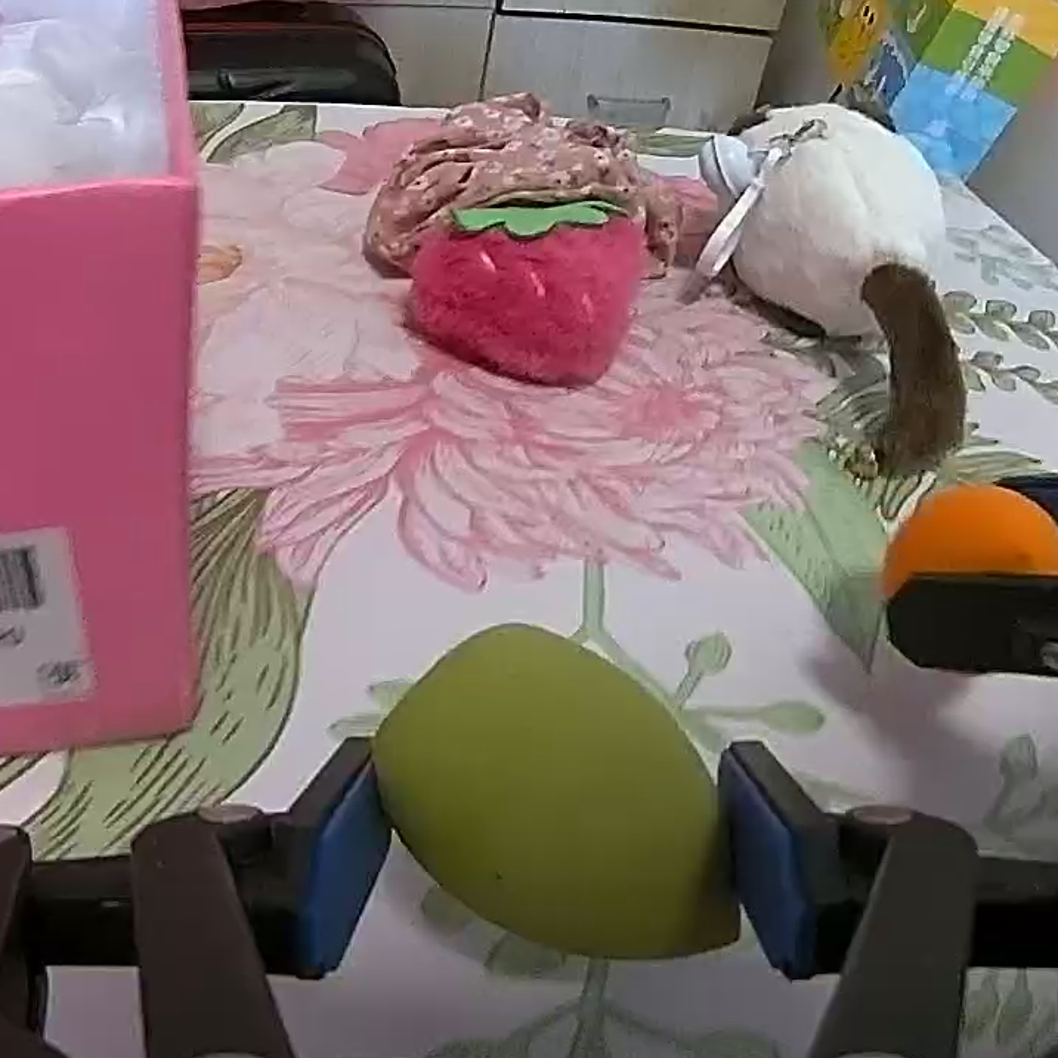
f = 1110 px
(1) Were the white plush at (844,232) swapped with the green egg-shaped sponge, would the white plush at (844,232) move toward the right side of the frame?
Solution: no
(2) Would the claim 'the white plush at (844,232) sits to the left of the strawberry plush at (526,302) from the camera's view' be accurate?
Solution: no
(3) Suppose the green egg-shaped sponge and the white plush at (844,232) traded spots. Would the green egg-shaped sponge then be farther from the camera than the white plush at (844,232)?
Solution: yes
